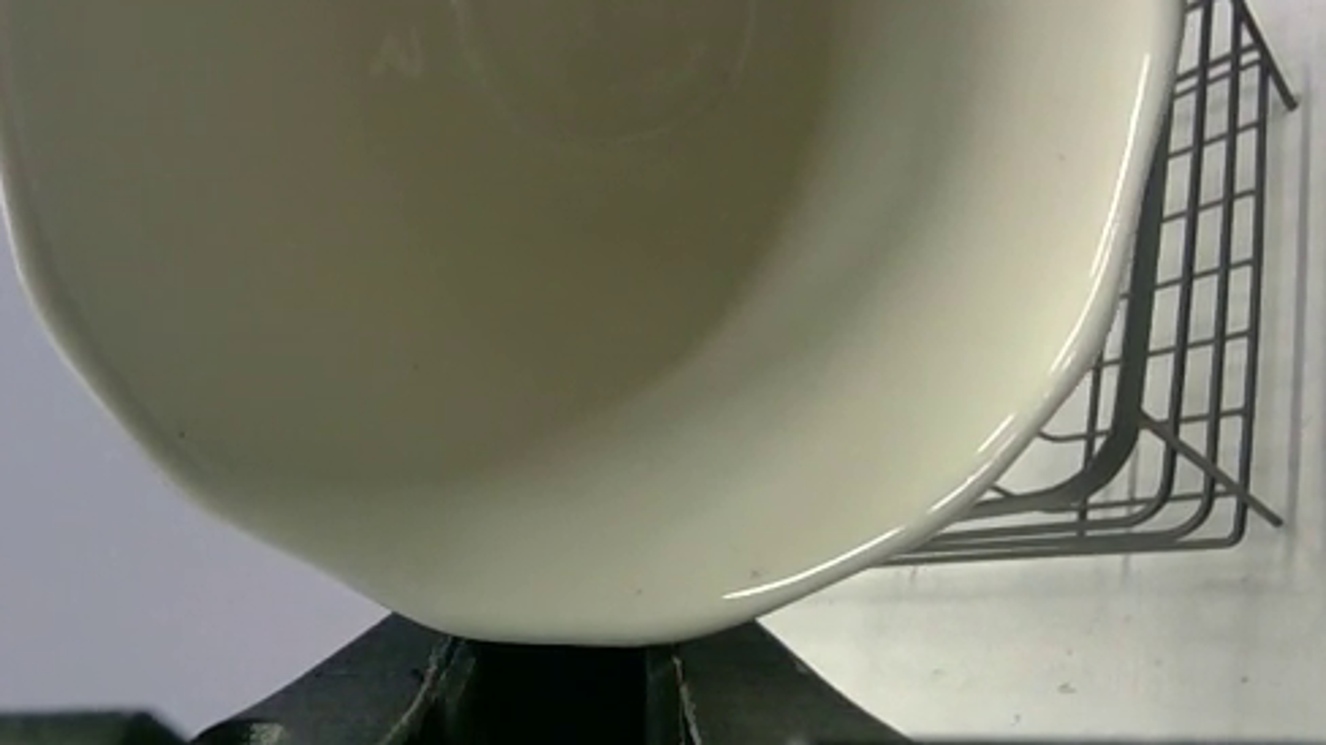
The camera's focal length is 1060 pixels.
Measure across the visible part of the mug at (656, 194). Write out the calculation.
True size: about 8.6 cm
Opposite edges: (4, 194), (1137, 194)
Apparent size = 1137 - 4 = 1133 px
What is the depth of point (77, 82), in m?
0.080
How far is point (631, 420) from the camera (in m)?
0.108
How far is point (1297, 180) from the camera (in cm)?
40.3
